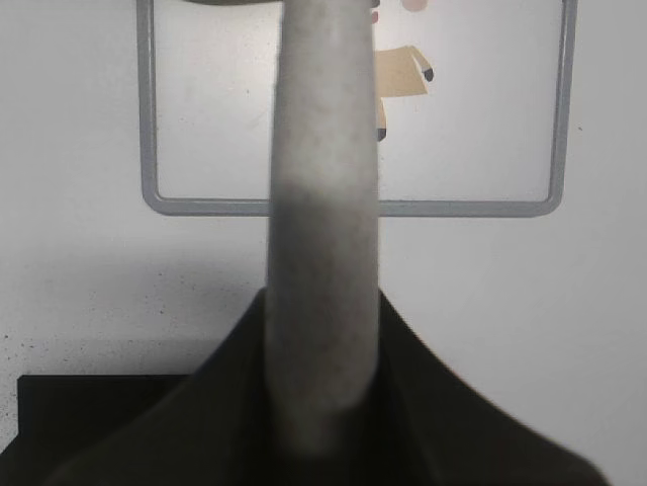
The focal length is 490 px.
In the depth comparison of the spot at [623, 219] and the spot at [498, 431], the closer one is the spot at [498, 431].
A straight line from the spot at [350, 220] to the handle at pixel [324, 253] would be 0.007 metres long.
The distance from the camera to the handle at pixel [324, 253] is 0.084 metres.
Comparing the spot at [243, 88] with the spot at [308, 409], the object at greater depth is the spot at [243, 88].
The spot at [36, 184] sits 0.250 metres from the camera.
